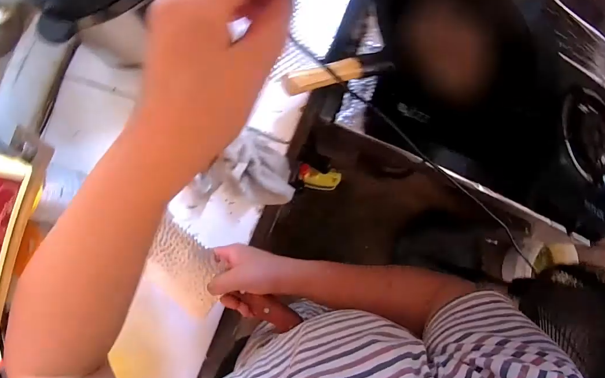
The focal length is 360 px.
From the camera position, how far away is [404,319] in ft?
1.166

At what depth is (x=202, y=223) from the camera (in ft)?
1.712

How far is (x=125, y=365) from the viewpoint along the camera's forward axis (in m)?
0.479

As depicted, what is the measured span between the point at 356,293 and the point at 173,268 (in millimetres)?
230

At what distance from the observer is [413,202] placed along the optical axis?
1.291 m

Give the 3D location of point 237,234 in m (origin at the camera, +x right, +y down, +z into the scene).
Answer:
(-0.096, 0.068, 0.523)

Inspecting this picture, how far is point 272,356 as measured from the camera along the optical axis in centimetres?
31.8

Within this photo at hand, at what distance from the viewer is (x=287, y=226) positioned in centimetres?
135.9

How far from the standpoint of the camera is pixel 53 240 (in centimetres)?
16.8

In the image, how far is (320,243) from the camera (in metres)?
1.375

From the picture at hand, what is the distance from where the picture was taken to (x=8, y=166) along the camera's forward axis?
353mm

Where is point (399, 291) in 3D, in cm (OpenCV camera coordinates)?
(11.4, 11.7, 38.8)

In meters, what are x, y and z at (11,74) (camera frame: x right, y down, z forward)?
(-0.530, -0.214, 0.468)
